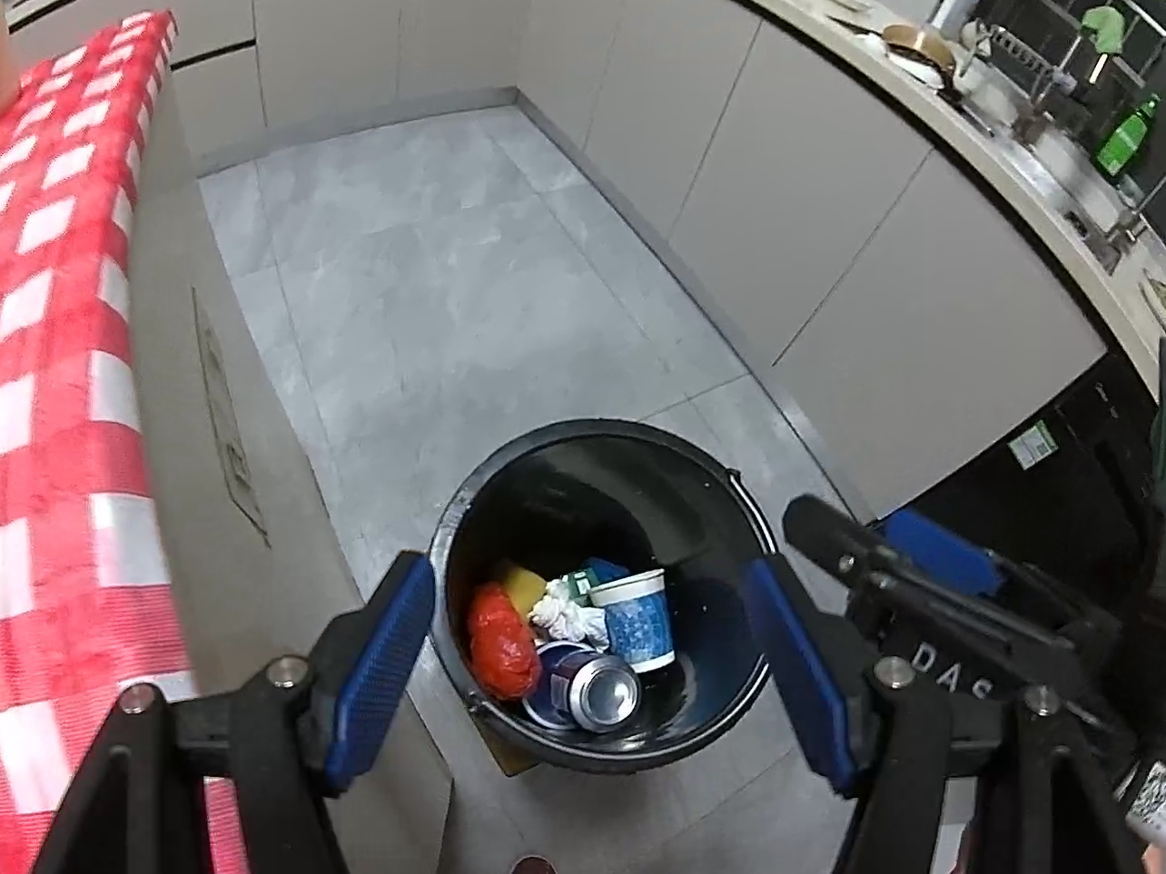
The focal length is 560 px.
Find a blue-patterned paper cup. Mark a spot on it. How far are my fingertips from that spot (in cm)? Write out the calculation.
Where the fingertips would meet: pixel (582, 563), depth ~ 13.1 cm
Blue-patterned paper cup: pixel (638, 616), depth ~ 46.2 cm
Ahead = object depth - fingertip depth = 46.2 - 13.1 = 33.1 cm
Right of the fingertips ~ 4.9 cm
Down from the fingertips ~ 13.8 cm
Straight-line distance = sqrt(ahead**2 + right**2 + down**2) = sqrt(33.1**2 + 4.9**2 + 13.8**2) = 36.2 cm
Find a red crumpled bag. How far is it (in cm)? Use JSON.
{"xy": [502, 639], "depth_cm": 41.2}
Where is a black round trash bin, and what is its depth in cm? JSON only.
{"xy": [720, 507], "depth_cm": 41.2}
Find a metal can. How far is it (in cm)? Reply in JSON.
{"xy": [597, 693], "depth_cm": 39.5}
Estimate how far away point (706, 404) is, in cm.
130.8
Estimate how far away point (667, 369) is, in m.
1.332
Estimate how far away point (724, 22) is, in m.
0.932
